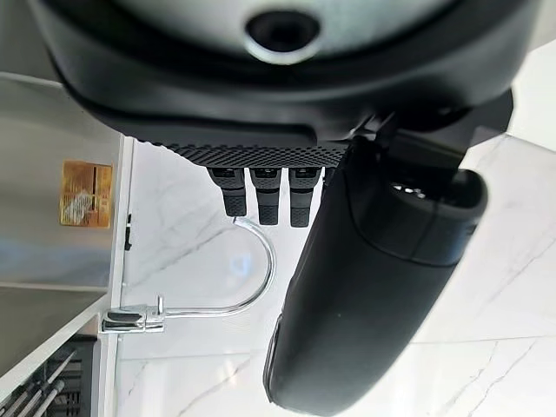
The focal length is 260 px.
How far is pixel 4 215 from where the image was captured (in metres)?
0.41

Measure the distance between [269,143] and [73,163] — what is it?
0.53m

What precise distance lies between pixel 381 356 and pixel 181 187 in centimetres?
59.4

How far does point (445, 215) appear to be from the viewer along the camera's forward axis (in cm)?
5.2

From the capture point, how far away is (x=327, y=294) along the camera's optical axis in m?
0.07

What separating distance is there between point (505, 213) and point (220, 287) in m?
0.83

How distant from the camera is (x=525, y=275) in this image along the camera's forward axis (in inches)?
32.07

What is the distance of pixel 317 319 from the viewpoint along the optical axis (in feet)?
0.23

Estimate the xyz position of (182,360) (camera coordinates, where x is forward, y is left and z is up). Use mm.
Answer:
(607, 249, -325)

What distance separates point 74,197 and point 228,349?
0.46 m

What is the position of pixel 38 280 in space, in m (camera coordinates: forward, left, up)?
(0.428, 0.413, -0.100)

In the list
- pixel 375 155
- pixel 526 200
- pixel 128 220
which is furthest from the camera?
pixel 526 200

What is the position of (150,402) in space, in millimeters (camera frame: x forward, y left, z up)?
(587, 312, -411)

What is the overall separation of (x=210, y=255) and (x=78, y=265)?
0.795ft

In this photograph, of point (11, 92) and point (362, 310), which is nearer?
point (362, 310)

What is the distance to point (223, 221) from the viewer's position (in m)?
0.62

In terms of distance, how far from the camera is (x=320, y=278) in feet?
0.22

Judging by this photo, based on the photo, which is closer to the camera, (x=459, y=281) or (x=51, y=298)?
(x=51, y=298)

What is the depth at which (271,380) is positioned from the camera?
9.1 cm

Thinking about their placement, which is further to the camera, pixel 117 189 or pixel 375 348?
pixel 117 189

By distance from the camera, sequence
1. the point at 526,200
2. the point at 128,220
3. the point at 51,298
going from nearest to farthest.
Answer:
the point at 51,298
the point at 128,220
the point at 526,200

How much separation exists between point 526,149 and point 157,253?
105.1 cm

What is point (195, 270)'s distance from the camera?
606 millimetres
